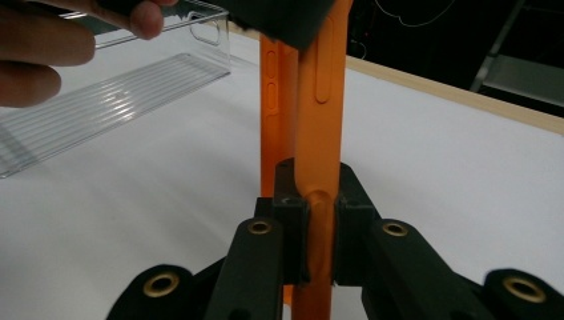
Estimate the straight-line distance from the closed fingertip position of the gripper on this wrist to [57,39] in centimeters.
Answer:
11.3

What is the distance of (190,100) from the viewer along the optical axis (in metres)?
0.315

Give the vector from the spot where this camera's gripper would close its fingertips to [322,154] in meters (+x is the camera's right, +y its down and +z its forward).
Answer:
(0.001, -0.008, -0.039)

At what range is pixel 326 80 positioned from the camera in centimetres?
6.7

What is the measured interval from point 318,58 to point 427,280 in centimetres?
5.1

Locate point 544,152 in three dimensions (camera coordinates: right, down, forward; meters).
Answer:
(0.243, -0.007, 0.266)

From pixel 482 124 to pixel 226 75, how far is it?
0.966ft

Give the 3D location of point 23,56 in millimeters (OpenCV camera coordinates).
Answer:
(-98, -39, 109)

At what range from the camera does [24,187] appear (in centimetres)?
21.2

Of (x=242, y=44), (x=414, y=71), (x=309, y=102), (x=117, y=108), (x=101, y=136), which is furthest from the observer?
(x=414, y=71)

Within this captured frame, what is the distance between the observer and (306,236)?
7.6 centimetres

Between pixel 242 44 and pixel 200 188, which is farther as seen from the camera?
pixel 242 44

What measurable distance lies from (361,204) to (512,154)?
27.0cm

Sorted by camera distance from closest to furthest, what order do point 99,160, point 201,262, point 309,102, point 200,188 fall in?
point 309,102 → point 201,262 → point 200,188 → point 99,160

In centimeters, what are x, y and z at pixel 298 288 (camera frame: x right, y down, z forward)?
(0.5, 3.6, 8.0)

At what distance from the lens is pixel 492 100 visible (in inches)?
15.23

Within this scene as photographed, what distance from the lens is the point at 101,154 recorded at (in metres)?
0.243

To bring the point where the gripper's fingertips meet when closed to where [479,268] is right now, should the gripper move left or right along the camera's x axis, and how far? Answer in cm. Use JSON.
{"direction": "right", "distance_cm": 11.2}

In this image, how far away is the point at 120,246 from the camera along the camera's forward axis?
0.586 feet

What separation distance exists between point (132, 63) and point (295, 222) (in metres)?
0.368

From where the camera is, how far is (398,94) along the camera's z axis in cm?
34.4

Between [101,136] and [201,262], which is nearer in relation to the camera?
[201,262]

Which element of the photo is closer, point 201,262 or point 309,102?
point 309,102

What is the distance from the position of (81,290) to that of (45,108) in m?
0.222

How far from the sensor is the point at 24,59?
0.362ft

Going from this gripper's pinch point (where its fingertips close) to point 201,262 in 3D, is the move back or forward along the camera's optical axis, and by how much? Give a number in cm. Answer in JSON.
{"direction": "forward", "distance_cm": 6.0}

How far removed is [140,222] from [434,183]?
0.724ft
